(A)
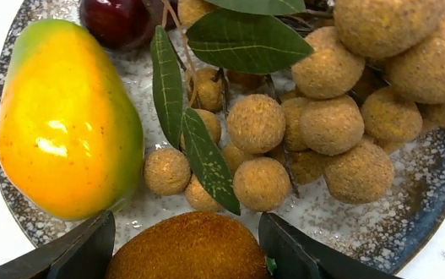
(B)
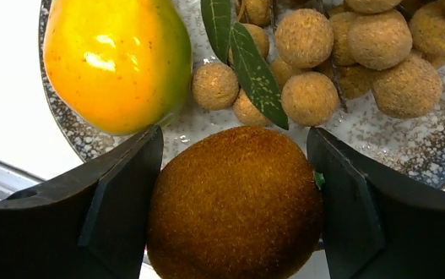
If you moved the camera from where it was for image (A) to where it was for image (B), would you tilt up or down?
Down.
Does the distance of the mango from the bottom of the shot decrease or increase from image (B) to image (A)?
Decrease.
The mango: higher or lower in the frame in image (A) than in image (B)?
Lower.
